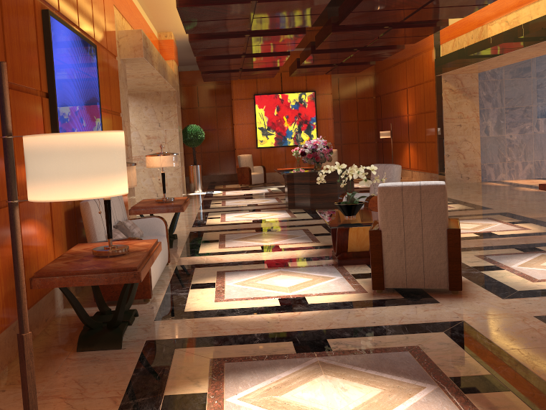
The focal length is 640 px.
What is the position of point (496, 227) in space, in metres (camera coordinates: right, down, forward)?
(3.04, 0.31, 8.90)

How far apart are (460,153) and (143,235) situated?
11306mm

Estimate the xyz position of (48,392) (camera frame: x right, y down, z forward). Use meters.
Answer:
(-1.30, 1.09, 3.64)

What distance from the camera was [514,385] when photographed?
11.5ft

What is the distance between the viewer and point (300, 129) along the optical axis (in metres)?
20.6

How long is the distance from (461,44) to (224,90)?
9.90 metres

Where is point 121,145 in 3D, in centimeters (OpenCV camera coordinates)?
(-45, -18, 188)

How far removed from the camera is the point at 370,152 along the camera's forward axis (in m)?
23.1

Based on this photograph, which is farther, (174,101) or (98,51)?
(174,101)

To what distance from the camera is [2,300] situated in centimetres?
396

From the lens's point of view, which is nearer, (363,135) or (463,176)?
(463,176)

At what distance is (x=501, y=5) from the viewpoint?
1245 cm

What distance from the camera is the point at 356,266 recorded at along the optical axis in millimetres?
6765

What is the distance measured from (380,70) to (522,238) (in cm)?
1491

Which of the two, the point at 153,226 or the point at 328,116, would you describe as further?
the point at 328,116

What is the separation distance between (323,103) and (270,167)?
2678 mm

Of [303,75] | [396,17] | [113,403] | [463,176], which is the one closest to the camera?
[113,403]

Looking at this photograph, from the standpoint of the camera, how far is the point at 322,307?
5216 millimetres

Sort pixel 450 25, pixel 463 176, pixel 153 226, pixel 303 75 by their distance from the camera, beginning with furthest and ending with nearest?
pixel 303 75, pixel 463 176, pixel 450 25, pixel 153 226

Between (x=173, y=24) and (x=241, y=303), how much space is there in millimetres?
10525

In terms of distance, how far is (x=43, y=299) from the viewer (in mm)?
4982

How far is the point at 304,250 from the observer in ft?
25.8

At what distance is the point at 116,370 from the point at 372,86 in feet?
66.0
